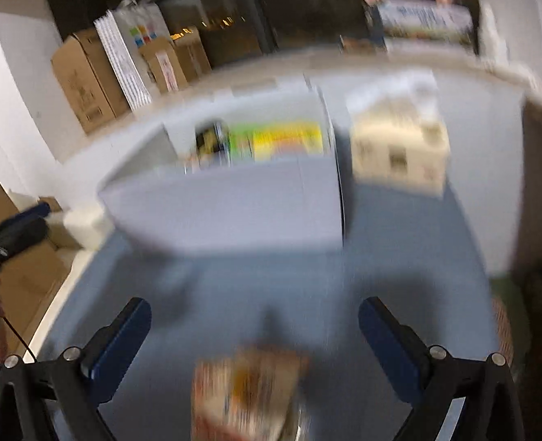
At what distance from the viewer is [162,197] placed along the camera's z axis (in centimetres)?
25.1

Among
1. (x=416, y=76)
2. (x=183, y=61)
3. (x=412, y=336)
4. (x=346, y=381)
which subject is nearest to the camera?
(x=412, y=336)

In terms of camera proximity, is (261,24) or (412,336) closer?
(412,336)

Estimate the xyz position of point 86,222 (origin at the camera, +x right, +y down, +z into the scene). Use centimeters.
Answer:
(-66.9, 0.3, 73.7)

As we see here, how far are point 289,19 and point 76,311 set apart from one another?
3.456ft

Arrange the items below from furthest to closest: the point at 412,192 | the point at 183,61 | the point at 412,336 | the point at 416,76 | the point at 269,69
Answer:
the point at 183,61 > the point at 269,69 > the point at 412,192 > the point at 416,76 > the point at 412,336

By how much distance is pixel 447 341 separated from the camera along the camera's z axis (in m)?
0.158

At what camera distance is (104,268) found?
0.331 metres

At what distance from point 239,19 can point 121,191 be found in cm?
88.9

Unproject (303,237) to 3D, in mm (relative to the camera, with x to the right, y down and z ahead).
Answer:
(36, 18, 269)

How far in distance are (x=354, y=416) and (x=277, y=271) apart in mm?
164

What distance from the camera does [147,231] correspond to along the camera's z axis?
0.298 m

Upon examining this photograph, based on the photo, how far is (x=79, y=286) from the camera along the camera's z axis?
0.314m

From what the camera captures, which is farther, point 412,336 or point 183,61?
point 183,61

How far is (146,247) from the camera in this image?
0.323 m

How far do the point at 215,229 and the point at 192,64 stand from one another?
76.8 centimetres

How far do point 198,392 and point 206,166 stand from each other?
0.639 feet

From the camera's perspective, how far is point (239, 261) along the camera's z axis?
28.2 cm

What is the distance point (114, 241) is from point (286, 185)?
1.087 feet

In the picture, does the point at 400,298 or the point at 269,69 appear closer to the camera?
the point at 400,298

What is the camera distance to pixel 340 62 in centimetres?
43.1

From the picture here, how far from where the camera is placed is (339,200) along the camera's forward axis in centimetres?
22.9

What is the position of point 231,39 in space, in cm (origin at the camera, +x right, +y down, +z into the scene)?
(-14.1, -72.3, 80.3)
